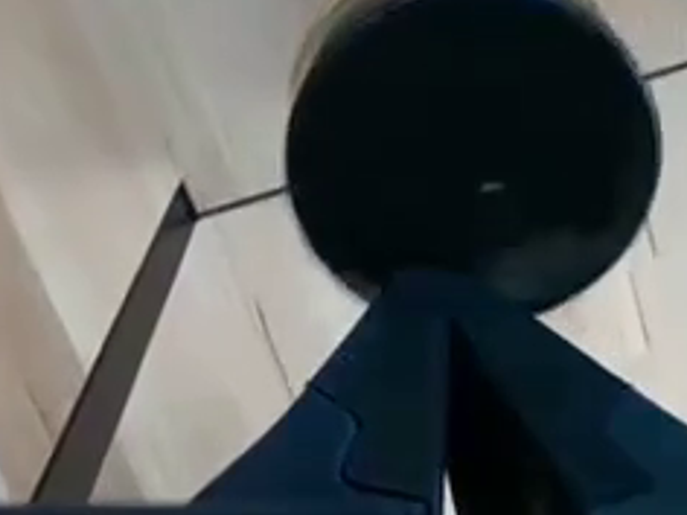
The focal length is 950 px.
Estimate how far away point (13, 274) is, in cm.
29.3
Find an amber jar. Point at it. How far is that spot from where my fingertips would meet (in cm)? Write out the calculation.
Where the fingertips would meet: pixel (435, 308), depth: about 10.9 cm
Amber jar: pixel (473, 167), depth: about 10.8 cm
Forward = object depth - fingertip depth = 10.8 - 10.9 = -0.1 cm
Right of the fingertips: about 0.4 cm
Down from the fingertips: about -1.6 cm
Total distance = sqrt(forward^2 + right^2 + down^2) = sqrt((-0.1)^2 + 0.4^2 + (-1.6)^2) = 1.7 cm
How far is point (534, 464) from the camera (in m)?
0.07
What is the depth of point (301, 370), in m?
0.30
